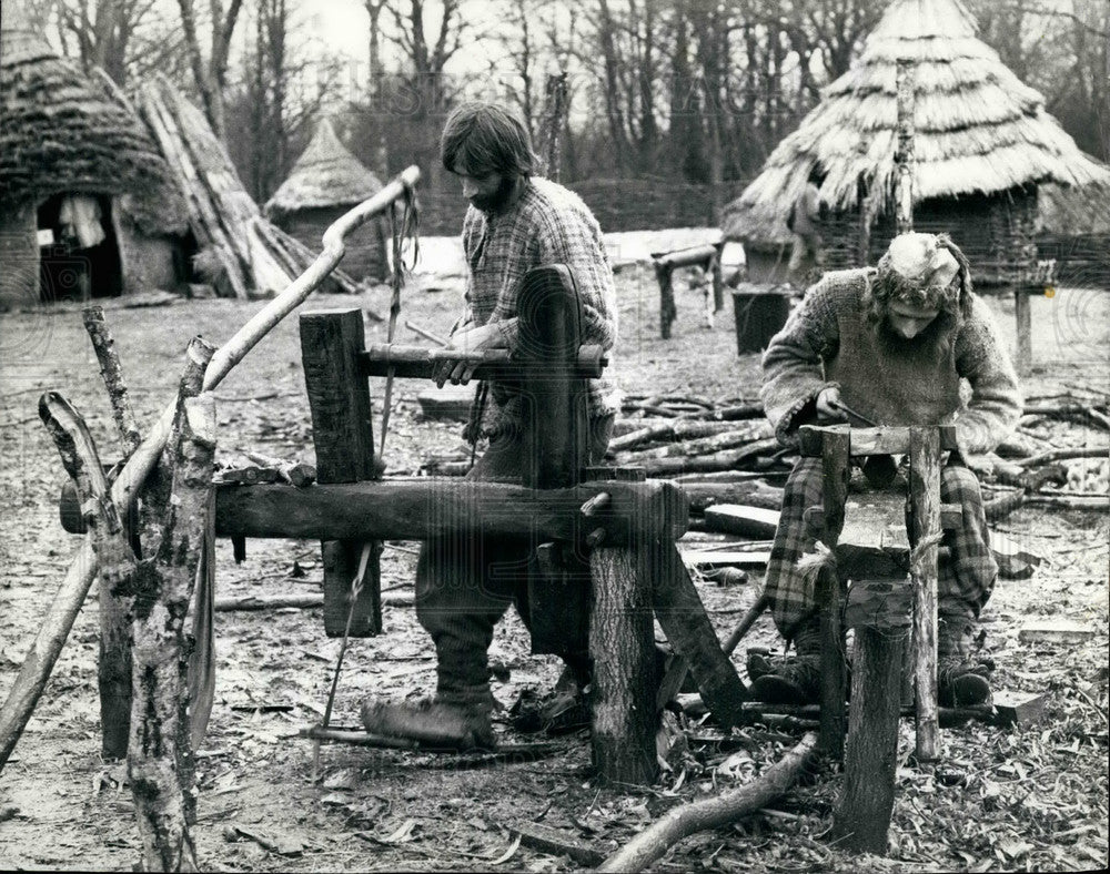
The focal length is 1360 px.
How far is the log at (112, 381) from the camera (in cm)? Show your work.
Endpoints: (90, 306), (134, 451)
Real size ≈ 38.3 cm
Apparent size = √((134 − 90)² + (451 − 306)²) = 152 px
Distance from the camera = focal length × real size ÷ apparent size = 1360 × 38.3 ÷ 152 = 342.7 cm
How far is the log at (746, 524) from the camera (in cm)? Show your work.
Endpoints: (703, 514), (777, 525)
Real size ≈ 35.2 cm
Apparent size = √((777 − 703)² + (525 − 514)²) = 75 px
Distance from the camera = focal length × real size ÷ apparent size = 1360 × 35.2 ÷ 75 = 638.3 cm
